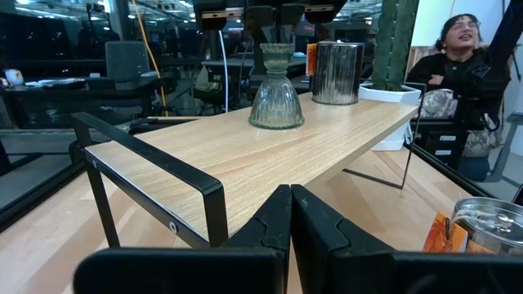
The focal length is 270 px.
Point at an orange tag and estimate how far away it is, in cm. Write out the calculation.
Location: (447, 236)
Edge pixels: (429, 231), (466, 243)
Size in the image = sqrt((466 - 429)^2 + (243 - 231)^2) = 39 px
Physical size ≈ 3.8 cm
Distance = focal length * physical size / size in the image = 270 * 3.8 / 39 = 26.3 cm
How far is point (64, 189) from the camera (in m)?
0.448
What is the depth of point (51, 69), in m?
2.383
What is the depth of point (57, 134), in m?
2.404
